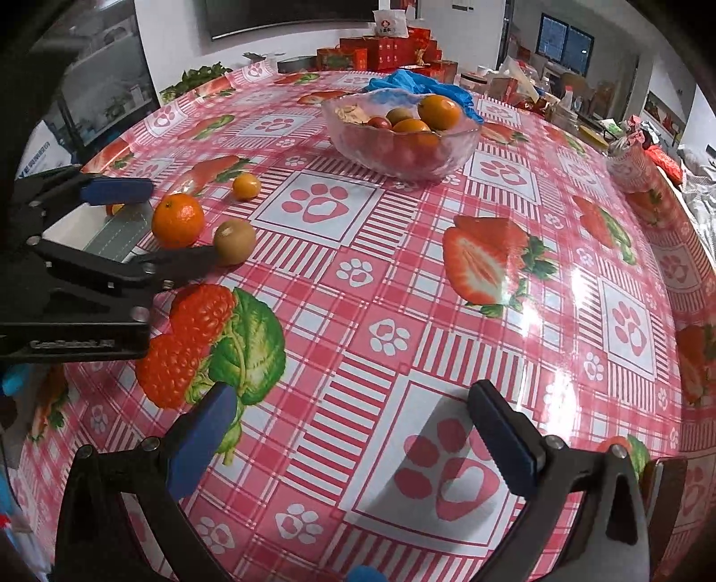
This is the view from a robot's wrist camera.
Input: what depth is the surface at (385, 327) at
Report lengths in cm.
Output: I'd say 13.1 cm.
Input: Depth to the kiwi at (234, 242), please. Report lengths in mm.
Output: I'd estimate 139 mm.
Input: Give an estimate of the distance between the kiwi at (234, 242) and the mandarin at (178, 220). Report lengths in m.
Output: That's roughly 0.049 m.
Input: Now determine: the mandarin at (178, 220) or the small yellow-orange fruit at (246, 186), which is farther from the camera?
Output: The small yellow-orange fruit lies farther out.
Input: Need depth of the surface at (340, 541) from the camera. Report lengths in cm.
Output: It's about 8.1 cm away.
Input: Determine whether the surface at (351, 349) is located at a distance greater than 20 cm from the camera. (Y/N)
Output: N.
